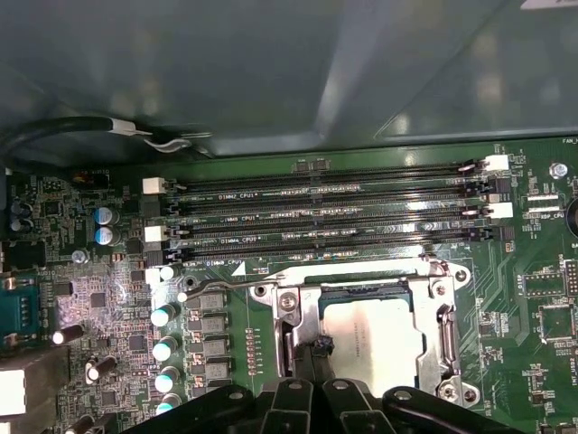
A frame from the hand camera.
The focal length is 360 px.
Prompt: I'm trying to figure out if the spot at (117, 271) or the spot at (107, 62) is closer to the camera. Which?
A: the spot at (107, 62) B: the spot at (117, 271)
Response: A

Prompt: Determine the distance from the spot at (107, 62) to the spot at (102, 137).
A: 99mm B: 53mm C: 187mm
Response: B

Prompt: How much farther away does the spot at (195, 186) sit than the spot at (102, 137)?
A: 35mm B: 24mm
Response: A

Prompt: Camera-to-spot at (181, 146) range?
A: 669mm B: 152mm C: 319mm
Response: B

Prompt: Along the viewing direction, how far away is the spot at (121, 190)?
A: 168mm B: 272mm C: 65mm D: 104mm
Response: A

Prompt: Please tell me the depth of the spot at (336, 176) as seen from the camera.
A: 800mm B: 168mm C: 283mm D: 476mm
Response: B

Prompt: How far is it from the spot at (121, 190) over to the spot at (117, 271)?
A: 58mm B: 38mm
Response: B

